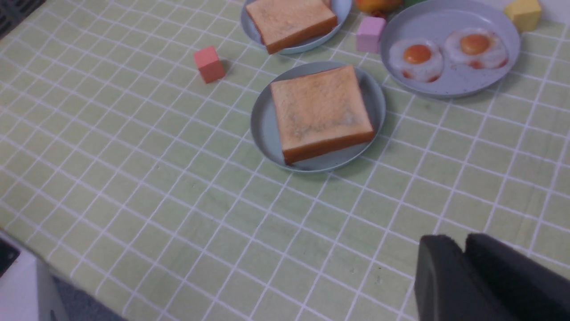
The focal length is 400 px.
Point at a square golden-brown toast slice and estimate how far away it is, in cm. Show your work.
Location: (323, 121)
Edge pixels: (277, 124), (364, 104)
Apparent size = √((364 − 277)² + (124 − 104)²) = 89 px
Actual size ≈ 11.5 cm
Depth = focal length × actual size ÷ apparent size = 400 × 11.5 ÷ 89 = 51.7 cm
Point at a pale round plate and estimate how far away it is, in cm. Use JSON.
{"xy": [311, 43], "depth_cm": 63.1}
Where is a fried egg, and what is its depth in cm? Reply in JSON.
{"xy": [475, 49], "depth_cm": 57.6}
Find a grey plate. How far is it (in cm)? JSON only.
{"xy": [436, 17], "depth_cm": 62.7}
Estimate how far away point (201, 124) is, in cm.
61.4
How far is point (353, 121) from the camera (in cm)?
51.1
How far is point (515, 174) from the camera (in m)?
0.481
